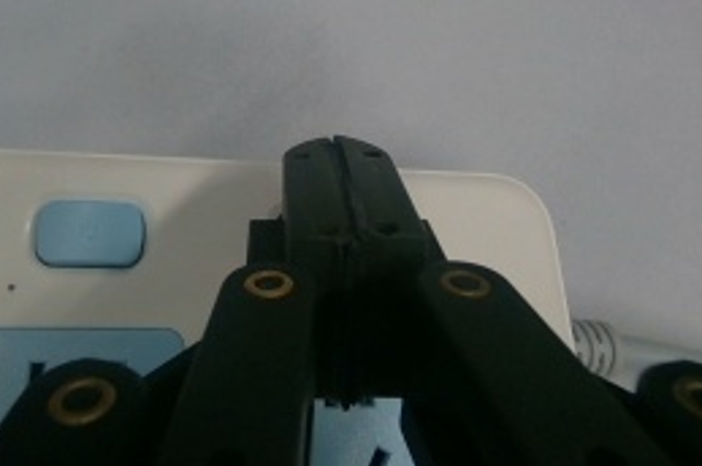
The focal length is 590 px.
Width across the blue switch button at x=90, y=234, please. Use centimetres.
1.1 centimetres.

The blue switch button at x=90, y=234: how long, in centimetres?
1.9 centimetres.

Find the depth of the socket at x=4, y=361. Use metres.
0.094 metres.

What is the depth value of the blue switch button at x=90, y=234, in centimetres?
10.2 centimetres.

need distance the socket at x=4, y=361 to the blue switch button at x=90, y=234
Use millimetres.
24 millimetres.

